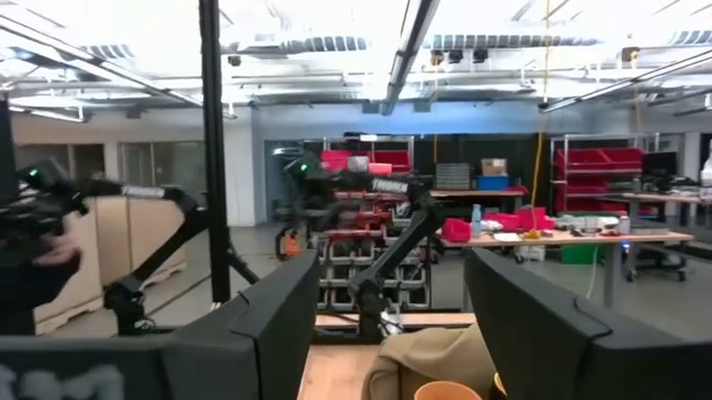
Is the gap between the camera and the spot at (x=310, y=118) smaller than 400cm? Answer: No.
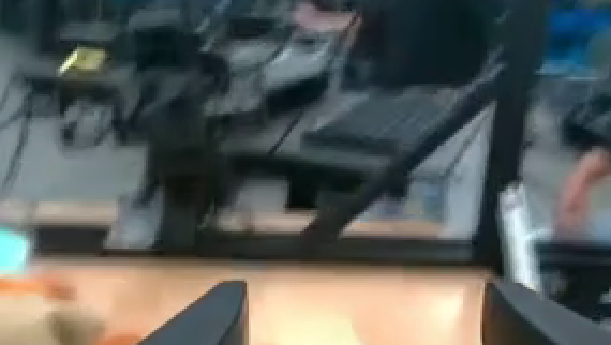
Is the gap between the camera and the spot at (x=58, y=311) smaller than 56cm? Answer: Yes.
